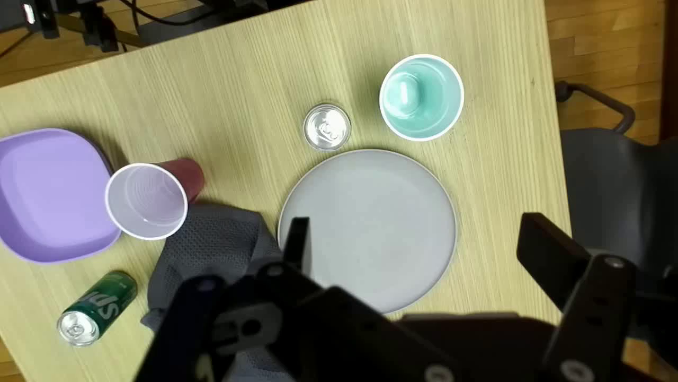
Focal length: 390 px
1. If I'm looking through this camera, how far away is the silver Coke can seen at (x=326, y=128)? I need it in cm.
44.3 cm
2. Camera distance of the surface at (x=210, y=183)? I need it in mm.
567 mm
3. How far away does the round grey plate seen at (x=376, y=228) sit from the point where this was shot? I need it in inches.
23.0 in
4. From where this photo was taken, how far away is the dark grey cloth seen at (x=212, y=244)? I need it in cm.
55.0 cm
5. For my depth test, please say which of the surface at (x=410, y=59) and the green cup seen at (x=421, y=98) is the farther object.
the green cup seen at (x=421, y=98)
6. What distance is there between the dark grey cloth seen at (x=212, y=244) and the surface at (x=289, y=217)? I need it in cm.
11.5 cm
